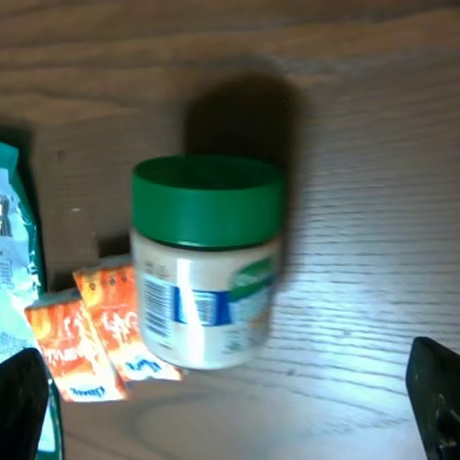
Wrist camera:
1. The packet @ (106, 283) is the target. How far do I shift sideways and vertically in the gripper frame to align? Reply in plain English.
Aligning the claw with the packet @ (106, 283) in the end effector's frame takes 61 millimeters left and 50 millimeters down.
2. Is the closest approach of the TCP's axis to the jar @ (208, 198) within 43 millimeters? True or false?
True
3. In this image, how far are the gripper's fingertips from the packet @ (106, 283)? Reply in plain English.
The gap from the gripper tips to the packet @ (106, 283) is around 145 millimeters.
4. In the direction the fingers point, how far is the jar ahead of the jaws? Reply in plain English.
The forward distance from the fingertips along the tool axis to the jar is 72 millimeters.
